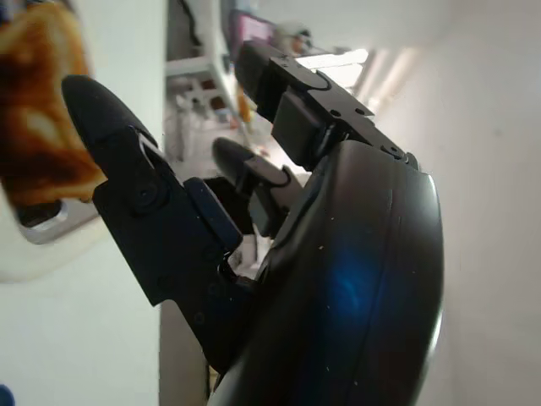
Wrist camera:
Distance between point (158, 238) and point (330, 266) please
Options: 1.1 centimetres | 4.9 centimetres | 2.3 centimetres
4.9 centimetres

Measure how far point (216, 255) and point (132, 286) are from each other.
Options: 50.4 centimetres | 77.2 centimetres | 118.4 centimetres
50.4 centimetres

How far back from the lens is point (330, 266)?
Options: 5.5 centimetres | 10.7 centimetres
5.5 centimetres

